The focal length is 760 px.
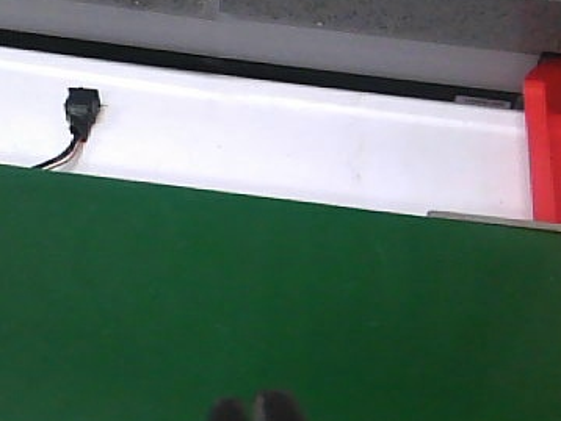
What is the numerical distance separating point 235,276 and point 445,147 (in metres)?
0.22

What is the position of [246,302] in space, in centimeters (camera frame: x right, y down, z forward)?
(-1.5, 4.2, 34.6)

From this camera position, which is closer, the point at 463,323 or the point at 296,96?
the point at 463,323

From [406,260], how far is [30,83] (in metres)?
0.31

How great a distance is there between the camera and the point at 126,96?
1.749ft

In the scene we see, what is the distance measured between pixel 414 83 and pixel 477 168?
8.0 centimetres

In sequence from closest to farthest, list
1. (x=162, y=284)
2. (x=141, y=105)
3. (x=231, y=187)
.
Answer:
1. (x=162, y=284)
2. (x=231, y=187)
3. (x=141, y=105)

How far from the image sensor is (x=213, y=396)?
0.32 metres

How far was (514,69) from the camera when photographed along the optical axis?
1.690 feet

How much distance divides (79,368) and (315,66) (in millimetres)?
300

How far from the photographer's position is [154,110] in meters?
0.53

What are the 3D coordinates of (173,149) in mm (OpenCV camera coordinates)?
(-70, -40, 503)

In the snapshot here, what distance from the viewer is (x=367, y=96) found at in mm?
543

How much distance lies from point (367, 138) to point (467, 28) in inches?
3.58

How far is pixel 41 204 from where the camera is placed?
0.38 m

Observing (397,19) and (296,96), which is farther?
(296,96)

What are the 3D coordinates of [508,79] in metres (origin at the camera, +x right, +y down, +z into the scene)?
(0.151, -0.087, 0.524)

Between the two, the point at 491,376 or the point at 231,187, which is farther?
the point at 231,187

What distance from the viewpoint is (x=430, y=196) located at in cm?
48.4

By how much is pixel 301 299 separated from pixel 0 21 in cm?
35.0

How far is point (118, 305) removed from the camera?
1.124 feet

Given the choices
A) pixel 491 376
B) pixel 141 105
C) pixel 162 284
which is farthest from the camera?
pixel 141 105

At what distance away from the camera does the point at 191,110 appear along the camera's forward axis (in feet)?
1.73
